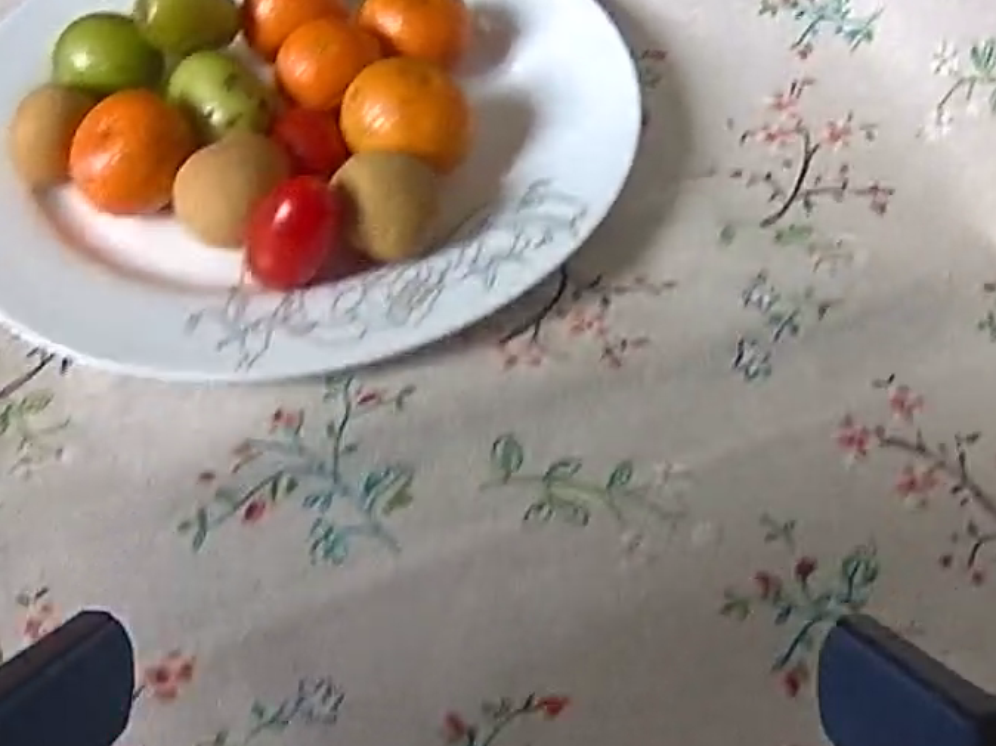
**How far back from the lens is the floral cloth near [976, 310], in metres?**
0.27 metres.

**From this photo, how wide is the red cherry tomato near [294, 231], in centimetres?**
2 centimetres.

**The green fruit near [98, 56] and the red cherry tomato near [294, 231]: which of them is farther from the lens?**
The green fruit.

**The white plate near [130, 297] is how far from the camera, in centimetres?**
26 centimetres.

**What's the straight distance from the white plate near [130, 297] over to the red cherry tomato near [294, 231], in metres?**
0.05 metres.

